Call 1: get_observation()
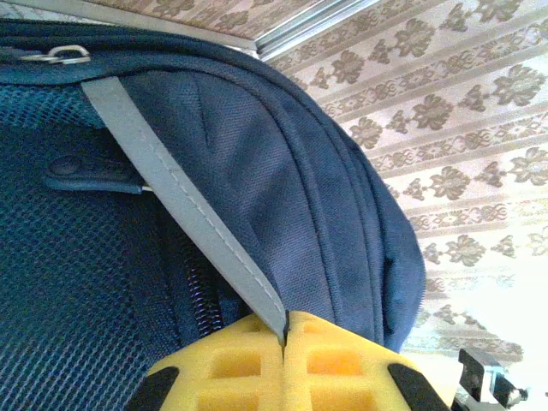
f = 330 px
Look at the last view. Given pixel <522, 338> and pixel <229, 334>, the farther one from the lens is pixel <522, 338>.
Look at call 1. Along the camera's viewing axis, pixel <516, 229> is 24.0 in out.
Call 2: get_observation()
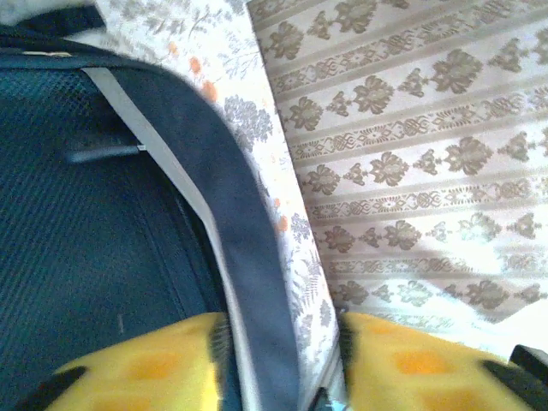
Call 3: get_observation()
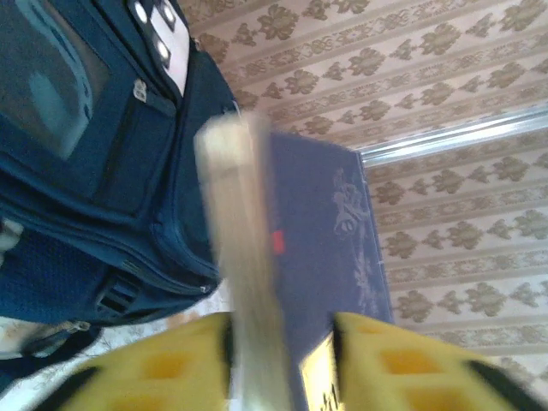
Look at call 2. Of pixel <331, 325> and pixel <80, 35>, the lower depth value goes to pixel <80, 35>.
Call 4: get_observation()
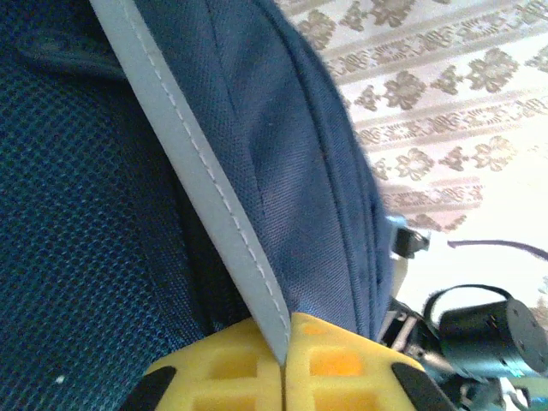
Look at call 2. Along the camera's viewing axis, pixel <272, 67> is 26.2 in out.
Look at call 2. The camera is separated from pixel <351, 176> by 26.6 in.
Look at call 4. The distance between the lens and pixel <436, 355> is 11.3 in.
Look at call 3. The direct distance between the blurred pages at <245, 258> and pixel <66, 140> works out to 6.4 in.
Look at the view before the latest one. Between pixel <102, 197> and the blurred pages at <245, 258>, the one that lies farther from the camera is pixel <102, 197>.
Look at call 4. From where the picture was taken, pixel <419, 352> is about 11.2 in away.
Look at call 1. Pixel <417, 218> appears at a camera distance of 27.5 in.
